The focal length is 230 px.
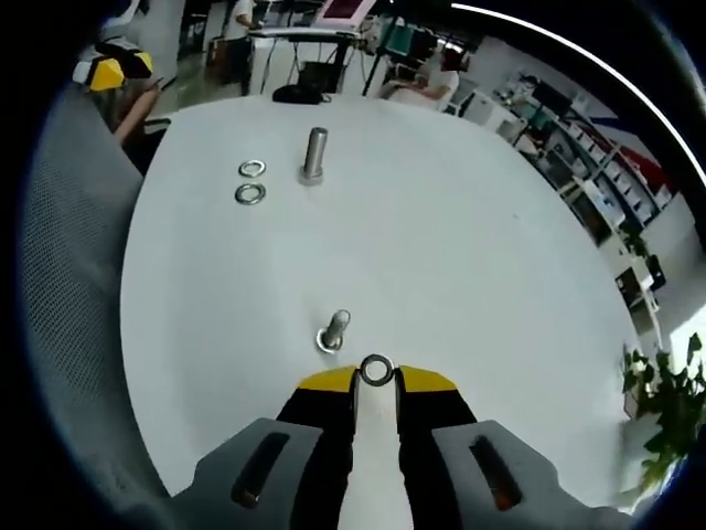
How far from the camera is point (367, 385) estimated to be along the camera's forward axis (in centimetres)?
16.2

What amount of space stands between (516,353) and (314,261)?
0.806 ft

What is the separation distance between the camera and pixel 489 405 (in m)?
0.18

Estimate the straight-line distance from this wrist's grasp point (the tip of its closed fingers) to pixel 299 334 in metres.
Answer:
0.08

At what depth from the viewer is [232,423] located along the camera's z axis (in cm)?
11.5

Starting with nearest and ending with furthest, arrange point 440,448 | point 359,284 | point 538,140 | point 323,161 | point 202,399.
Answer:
1. point 440,448
2. point 202,399
3. point 359,284
4. point 323,161
5. point 538,140

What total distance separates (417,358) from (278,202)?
209 mm

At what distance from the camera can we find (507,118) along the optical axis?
8.786 feet

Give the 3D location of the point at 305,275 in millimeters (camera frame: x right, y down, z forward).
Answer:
(-56, 9, 198)

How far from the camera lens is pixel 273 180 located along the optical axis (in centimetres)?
25.0

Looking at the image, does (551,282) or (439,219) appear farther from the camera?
(551,282)

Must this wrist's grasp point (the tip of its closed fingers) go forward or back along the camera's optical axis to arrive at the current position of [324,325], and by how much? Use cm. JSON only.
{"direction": "forward", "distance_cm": 5.2}

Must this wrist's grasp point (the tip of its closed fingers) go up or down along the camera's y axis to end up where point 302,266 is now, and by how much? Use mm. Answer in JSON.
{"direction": "up", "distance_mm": 54}

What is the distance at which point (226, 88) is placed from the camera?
2046 mm

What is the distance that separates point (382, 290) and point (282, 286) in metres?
0.09

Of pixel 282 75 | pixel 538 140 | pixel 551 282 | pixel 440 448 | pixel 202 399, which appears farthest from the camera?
pixel 538 140

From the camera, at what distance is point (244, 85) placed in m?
2.16

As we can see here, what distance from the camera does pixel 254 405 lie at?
129mm

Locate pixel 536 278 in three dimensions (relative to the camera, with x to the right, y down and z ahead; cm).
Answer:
(27.1, 2.3, 30.9)

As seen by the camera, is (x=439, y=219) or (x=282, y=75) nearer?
(x=439, y=219)

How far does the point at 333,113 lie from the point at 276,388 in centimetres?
48.3

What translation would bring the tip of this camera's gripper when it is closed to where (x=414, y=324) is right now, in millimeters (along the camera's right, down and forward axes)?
(29, -2, 76)

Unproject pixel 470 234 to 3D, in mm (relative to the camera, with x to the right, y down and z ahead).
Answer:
(141, -42, 304)

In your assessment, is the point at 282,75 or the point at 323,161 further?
the point at 282,75

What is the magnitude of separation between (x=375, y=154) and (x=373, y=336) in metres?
0.29

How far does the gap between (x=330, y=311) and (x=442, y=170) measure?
33.4 centimetres

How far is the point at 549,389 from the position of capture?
0.20 meters
